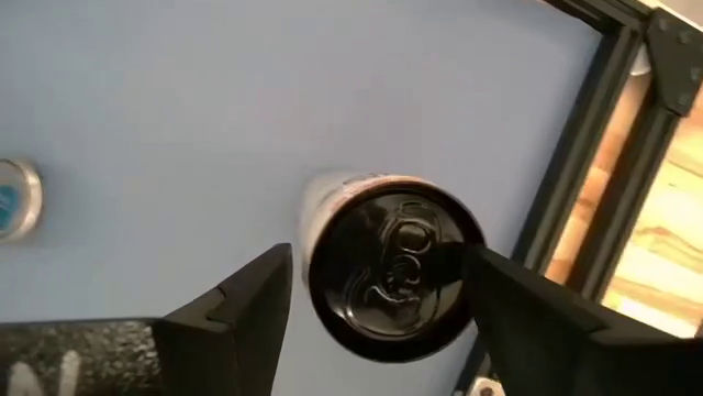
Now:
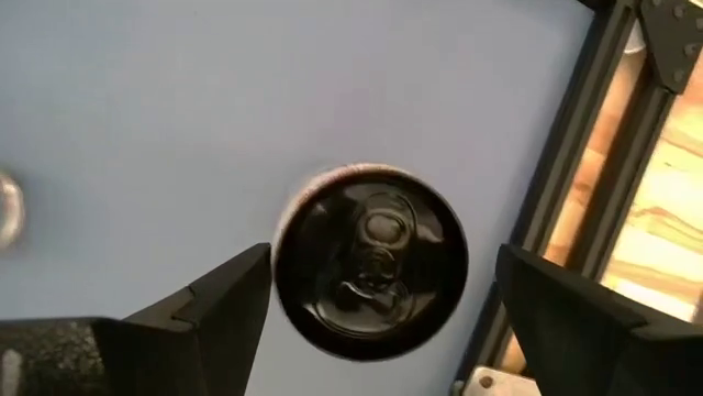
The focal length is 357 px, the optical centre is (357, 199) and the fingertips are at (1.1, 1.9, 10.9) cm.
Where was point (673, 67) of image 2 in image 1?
[678, 91]
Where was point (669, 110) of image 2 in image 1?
[673, 131]
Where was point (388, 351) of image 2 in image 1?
[409, 354]
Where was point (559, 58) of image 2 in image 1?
[566, 77]
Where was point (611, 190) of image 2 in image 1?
[615, 208]
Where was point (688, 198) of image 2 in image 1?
[692, 219]
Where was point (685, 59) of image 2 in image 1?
[690, 84]
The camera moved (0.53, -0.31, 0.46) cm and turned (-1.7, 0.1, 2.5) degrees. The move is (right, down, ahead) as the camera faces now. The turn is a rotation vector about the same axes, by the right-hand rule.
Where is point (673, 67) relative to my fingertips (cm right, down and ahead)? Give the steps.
Same point in image 1: (678, 91)
Lens distortion: small
Corrected for the turn = (678, 91) rotated by (1.7, -0.1, -2.5) degrees = (675, 65)
Parallax in x = 675 - 673 = 2 px, too small to triangulate
Depth ≈ 22.6 cm
Right of the camera ≈ 20.3 cm
Down from the camera ≈ -8.4 cm
Offset = (right, down, depth) - fingertips = (20.3, -8.4, 22.6) - (1.1, 1.9, 10.9) = (19.2, -10.3, 11.7) cm
Between the fingers? no
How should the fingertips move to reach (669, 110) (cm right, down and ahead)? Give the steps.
Same point in image 1: (673, 131)
Lens distortion: small
Corrected for the turn = (673, 131) rotated by (1.7, -0.1, -2.5) degrees = (670, 106)
Parallax in y = 106 - 110 = -4 px, too small to triangulate
Depth ≈ 23.1 cm
Right of the camera ≈ 20.5 cm
Down from the camera ≈ -5.8 cm
Offset = (right, down, depth) - fingertips = (20.5, -5.8, 23.1) - (1.1, 1.9, 10.9) = (19.4, -7.7, 12.2) cm
Between the fingers? no
